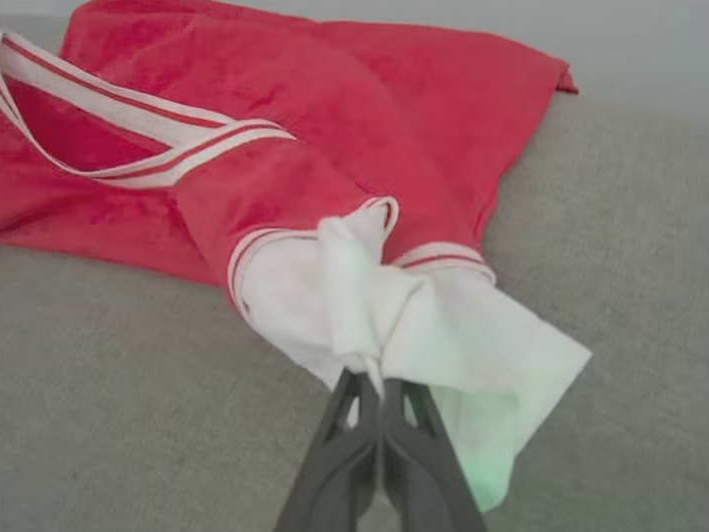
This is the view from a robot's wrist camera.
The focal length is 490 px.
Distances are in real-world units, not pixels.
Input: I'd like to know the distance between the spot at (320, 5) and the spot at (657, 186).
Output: 31.2 centimeters.
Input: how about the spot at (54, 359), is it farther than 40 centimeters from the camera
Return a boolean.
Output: False
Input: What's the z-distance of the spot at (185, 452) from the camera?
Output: 21.6 centimeters.
